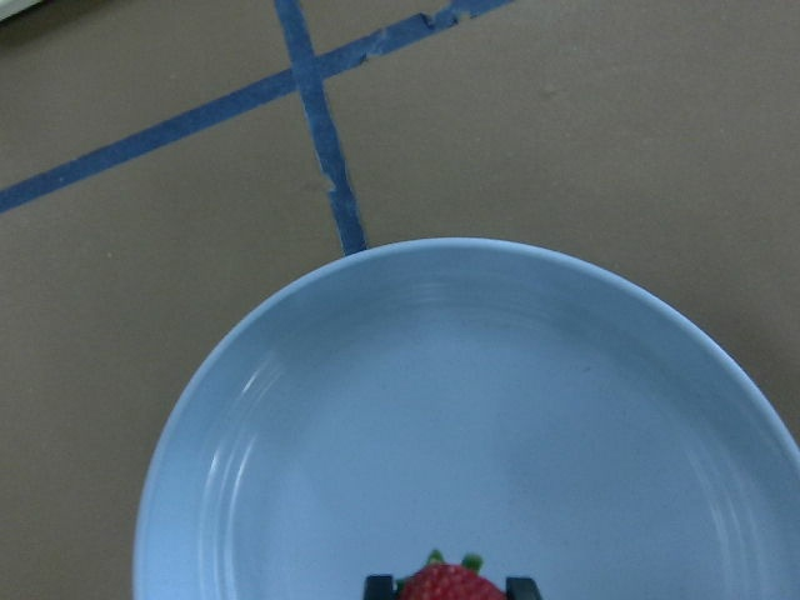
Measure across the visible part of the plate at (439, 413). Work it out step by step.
Real size ≈ 18.2 cm
Edges: (169, 419), (780, 419)
Size in the image = 780 − 169 = 611 px
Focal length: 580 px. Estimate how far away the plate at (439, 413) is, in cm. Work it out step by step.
Depth = focal length × real size / size in the image = 580 × 18.2 / 611 = 17.3 cm
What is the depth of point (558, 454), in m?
0.180
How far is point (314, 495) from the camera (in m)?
0.195
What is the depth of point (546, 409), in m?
0.181
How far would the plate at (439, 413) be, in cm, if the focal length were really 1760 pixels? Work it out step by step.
Depth = focal length × real size / size in the image = 1760 × 18.2 / 611 = 52.4 cm
